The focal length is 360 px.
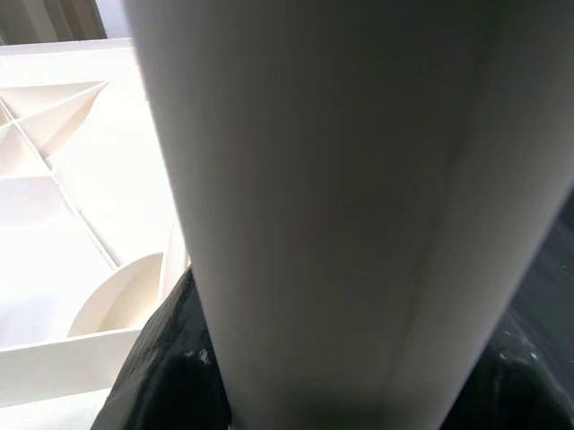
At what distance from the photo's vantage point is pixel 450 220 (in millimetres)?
47

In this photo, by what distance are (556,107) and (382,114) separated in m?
0.021

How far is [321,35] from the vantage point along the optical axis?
38mm

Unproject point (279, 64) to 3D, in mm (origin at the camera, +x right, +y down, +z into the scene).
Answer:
(-1, -16, 40)

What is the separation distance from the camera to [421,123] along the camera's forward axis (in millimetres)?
41

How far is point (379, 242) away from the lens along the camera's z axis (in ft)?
0.162

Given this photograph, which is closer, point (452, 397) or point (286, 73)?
point (286, 73)

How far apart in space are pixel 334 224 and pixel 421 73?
0.021m

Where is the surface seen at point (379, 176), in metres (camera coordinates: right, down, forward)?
(0.011, -0.004, 0.044)

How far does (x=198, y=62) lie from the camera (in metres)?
0.043

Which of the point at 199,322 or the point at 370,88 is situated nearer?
the point at 370,88

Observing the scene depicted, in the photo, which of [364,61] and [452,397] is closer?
[364,61]

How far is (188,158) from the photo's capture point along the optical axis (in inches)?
1.98

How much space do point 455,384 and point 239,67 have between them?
0.060 metres

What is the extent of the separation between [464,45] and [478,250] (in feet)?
0.092

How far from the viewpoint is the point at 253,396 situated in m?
0.062

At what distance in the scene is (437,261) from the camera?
0.167 feet

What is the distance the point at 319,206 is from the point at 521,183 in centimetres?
2.7

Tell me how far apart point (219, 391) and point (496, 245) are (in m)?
0.050

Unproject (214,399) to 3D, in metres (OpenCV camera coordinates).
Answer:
(-0.013, 0.032, 0.062)

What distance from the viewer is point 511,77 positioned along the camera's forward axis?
0.130 feet
